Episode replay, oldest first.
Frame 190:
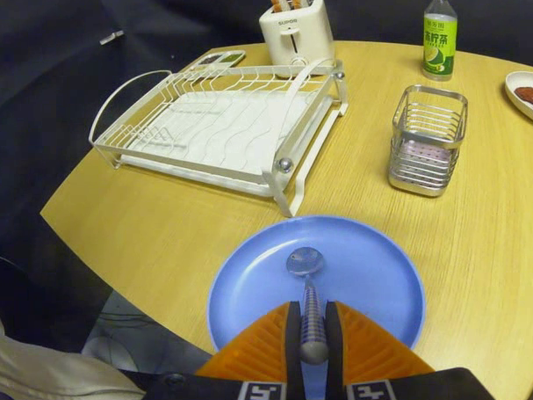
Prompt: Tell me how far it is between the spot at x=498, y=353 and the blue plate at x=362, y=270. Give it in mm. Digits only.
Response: 164

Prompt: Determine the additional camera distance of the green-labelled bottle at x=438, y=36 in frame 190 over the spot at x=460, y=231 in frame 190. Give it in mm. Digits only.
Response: 97

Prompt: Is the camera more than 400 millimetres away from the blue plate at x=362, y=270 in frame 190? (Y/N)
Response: N

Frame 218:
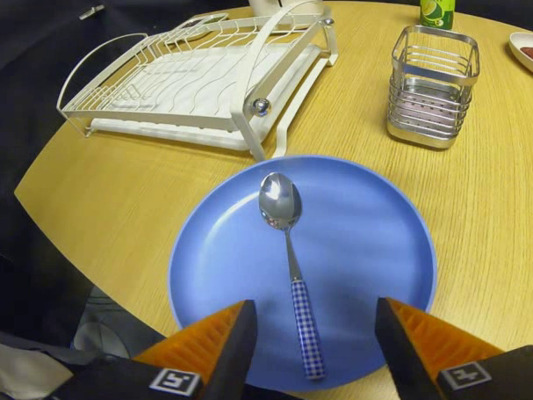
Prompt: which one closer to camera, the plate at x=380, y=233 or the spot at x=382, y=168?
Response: plate at x=380, y=233

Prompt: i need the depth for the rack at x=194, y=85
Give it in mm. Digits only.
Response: 394

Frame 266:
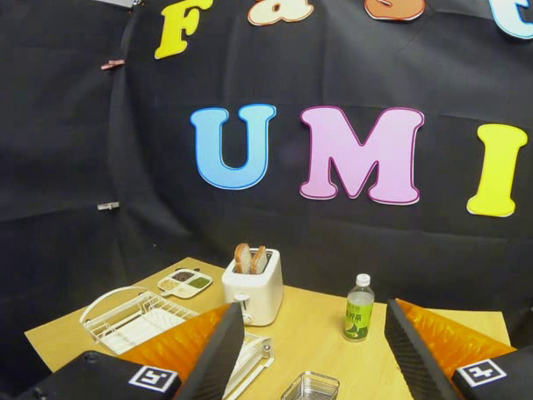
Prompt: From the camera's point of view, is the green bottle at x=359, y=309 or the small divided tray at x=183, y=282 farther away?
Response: small divided tray

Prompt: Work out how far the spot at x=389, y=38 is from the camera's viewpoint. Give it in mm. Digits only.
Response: 650

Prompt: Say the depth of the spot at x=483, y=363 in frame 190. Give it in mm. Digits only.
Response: 153

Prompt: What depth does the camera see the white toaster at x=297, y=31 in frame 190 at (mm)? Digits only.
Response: 413

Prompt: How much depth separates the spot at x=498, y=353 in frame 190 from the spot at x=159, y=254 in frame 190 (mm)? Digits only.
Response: 198

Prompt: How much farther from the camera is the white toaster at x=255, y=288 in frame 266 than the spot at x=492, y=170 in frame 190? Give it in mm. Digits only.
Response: 355

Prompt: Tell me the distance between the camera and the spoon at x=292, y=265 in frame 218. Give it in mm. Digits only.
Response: 206

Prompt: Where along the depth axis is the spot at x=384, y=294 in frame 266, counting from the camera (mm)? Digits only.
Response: 812

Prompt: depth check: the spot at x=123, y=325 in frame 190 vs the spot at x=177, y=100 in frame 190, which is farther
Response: spot at x=123, y=325 in frame 190

